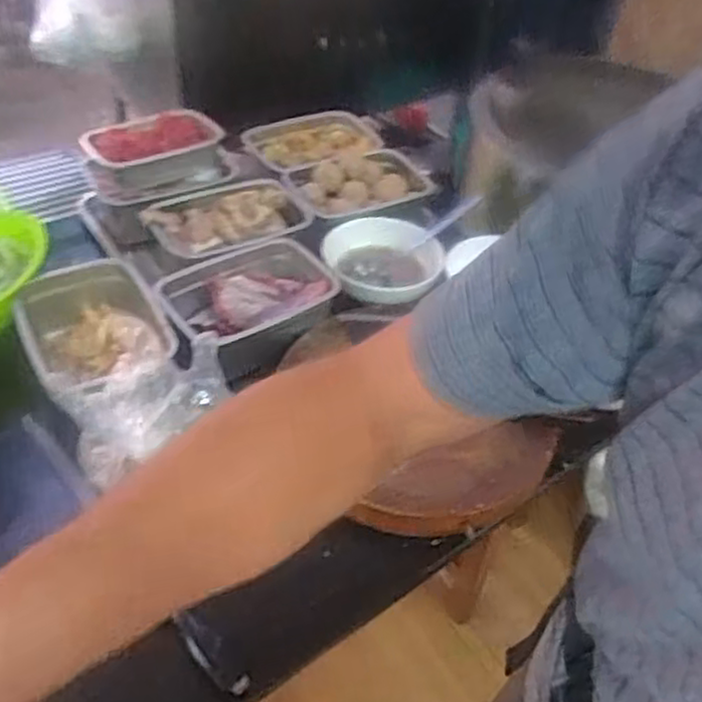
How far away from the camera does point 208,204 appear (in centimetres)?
102.4

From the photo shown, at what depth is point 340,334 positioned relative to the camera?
36.43 inches

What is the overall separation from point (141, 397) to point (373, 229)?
16.27 inches

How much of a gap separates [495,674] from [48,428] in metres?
0.93

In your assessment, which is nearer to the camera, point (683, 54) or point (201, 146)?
point (201, 146)

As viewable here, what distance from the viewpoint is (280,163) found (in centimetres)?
112.9

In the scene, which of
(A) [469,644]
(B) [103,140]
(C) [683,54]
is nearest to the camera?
(B) [103,140]

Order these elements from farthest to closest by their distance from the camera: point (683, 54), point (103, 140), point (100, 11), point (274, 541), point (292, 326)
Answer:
point (100, 11)
point (683, 54)
point (103, 140)
point (292, 326)
point (274, 541)

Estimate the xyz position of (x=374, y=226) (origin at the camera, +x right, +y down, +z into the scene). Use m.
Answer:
(0.034, -0.176, 1.047)

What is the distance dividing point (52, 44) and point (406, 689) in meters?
1.59

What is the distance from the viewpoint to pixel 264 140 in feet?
3.82

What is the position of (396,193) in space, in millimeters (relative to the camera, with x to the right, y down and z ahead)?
(68, -232, 1089)

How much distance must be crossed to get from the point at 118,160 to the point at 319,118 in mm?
379

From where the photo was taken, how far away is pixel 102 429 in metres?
0.80

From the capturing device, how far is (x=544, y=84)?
142.7 centimetres

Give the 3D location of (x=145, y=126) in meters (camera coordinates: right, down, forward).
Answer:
(-0.290, -0.318, 1.059)

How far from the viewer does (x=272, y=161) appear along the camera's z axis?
1.12 metres

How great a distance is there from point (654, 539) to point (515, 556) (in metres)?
1.14

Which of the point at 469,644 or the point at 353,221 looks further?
the point at 469,644

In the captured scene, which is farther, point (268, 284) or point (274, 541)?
point (268, 284)

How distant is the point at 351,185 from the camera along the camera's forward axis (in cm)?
110.2

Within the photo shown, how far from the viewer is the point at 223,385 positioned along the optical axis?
842mm

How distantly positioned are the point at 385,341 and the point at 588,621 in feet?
0.57
